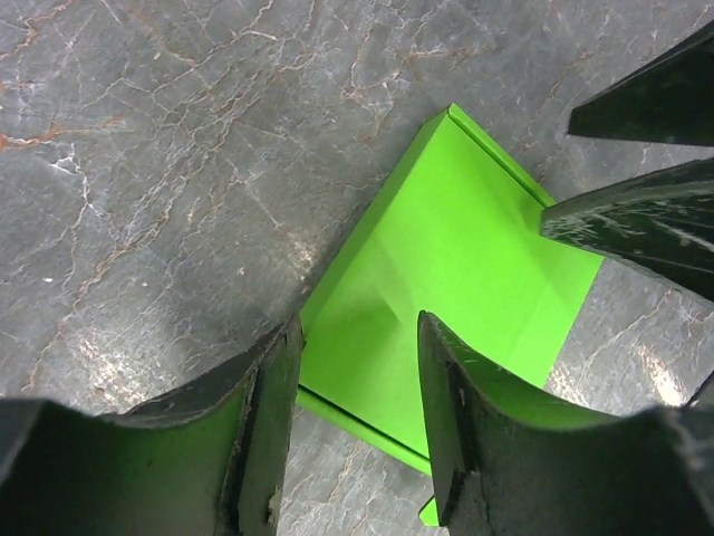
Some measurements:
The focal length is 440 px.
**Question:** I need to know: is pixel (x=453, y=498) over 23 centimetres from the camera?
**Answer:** nope

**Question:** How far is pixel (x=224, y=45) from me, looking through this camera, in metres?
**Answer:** Around 0.165 metres.

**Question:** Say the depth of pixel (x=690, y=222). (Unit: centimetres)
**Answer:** Estimated at 13.7 centimetres.

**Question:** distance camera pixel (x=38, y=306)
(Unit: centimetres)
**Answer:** Roughly 14.4 centimetres.

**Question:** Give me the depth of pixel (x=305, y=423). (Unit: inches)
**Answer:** Approximately 7.0 inches.

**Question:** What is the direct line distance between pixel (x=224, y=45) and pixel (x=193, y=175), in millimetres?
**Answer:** Roughly 52 millimetres in a straight line.

